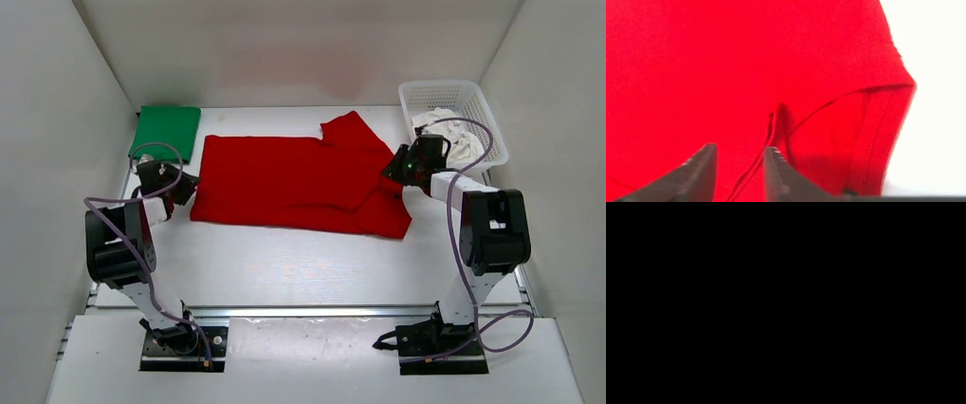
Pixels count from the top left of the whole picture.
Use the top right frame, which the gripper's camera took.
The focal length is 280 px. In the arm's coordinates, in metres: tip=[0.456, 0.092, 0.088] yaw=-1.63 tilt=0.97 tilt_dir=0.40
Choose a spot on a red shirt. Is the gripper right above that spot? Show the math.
Red shirt: pixel (701, 47)
Going straight down, the gripper lands at: (793, 142)
Gap right in the picture ≈ -0.086 m
Gap up in the picture ≈ 0.077 m
Picture right, in the arm's axes = (cos(yaw), sin(yaw)) = (cos(-1.63), sin(-1.63)) = (-0.059, -0.998)
Picture up, in the arm's axes = (-sin(yaw), cos(yaw)) = (0.998, -0.059)
Move = gap right × picture right + gap up × picture up = -0.086 × (-0.059, -0.998) + 0.077 × (0.998, -0.059) = (0.082, 0.081) m
Target = tip + move = (0.456, 0.092) + (0.082, 0.081) = (0.538, 0.173) m
Distance to move = √(0.082² + 0.081²) = 0.115 m
Lined up (within 0.02 m)? 0.115 ≥ 0.02, so no
